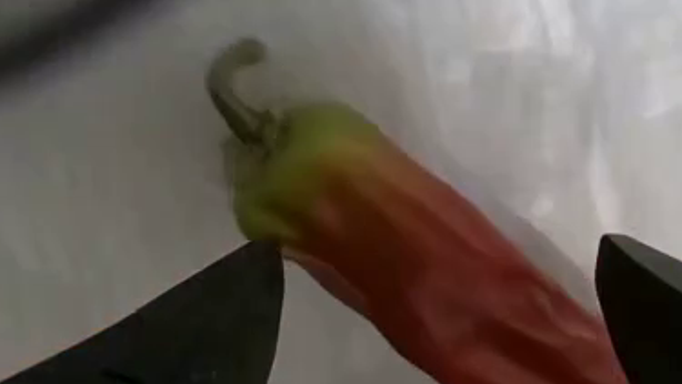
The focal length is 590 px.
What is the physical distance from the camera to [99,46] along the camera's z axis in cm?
13.3

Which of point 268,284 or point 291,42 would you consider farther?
point 291,42

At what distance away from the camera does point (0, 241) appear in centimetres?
14.6

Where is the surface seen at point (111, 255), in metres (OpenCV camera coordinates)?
(-0.055, 0.015, 0.147)

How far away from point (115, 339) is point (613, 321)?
77 mm

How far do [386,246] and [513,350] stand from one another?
1.38 inches

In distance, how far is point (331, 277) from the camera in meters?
0.114

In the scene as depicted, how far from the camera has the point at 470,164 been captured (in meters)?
0.140

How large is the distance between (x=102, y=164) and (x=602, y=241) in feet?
0.360

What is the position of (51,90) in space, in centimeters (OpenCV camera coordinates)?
(-6.5, -2.3, 13.6)

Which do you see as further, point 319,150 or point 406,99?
point 406,99

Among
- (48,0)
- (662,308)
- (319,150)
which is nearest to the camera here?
(662,308)

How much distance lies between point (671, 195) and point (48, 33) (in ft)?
0.499

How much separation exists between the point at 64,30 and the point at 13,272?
6.0 cm

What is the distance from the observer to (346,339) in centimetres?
15.3

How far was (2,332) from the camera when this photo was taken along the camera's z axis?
0.500ft

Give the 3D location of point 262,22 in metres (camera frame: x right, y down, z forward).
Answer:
(-0.017, -0.038, 0.131)

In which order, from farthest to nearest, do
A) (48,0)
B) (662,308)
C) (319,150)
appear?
(48,0)
(319,150)
(662,308)

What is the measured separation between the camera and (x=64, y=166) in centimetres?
14.1

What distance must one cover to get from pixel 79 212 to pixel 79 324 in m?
0.029

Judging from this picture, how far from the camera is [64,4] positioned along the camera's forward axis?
0.131 m

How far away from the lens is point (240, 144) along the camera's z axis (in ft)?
0.449

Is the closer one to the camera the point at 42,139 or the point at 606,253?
the point at 606,253
